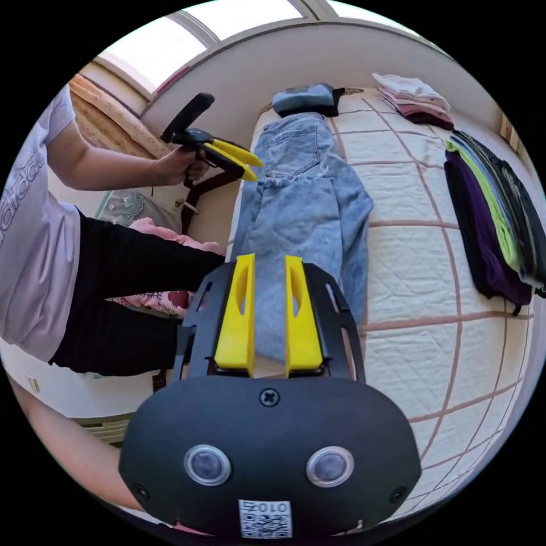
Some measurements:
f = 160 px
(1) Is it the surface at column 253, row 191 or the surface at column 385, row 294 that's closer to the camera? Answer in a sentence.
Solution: The surface at column 385, row 294 is the nearer one.
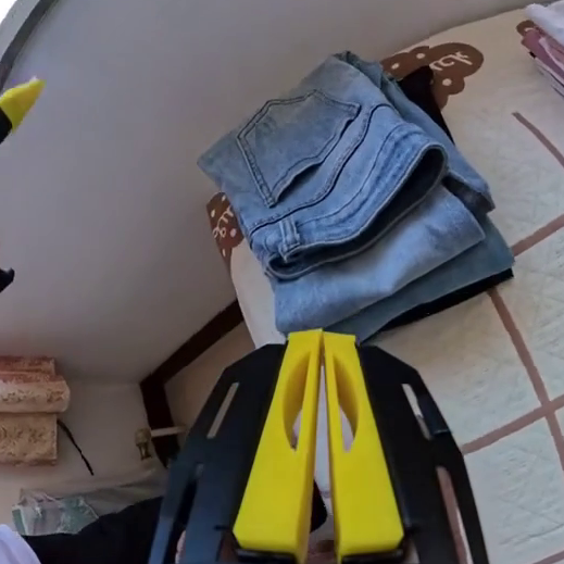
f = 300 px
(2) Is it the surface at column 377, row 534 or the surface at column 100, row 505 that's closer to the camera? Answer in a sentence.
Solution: The surface at column 377, row 534 is the nearer one.
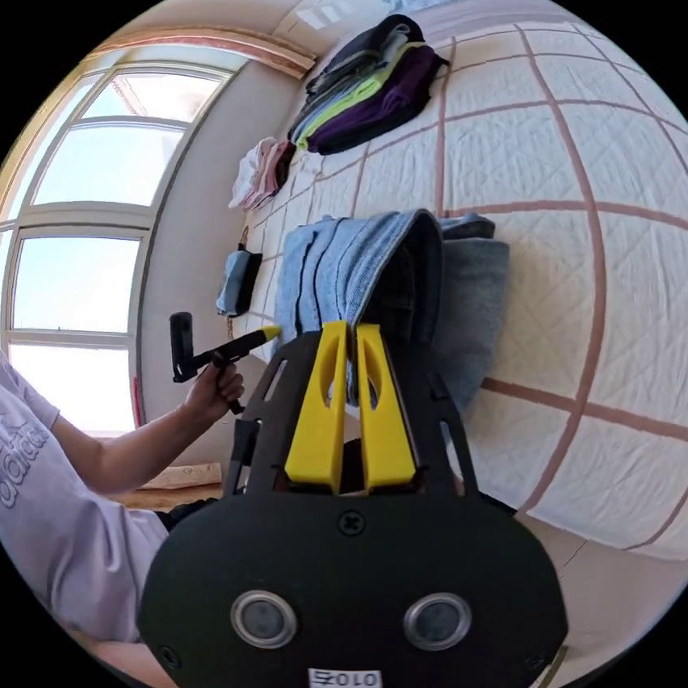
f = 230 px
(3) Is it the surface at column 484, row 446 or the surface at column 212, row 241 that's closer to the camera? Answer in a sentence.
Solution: The surface at column 484, row 446 is the nearer one.
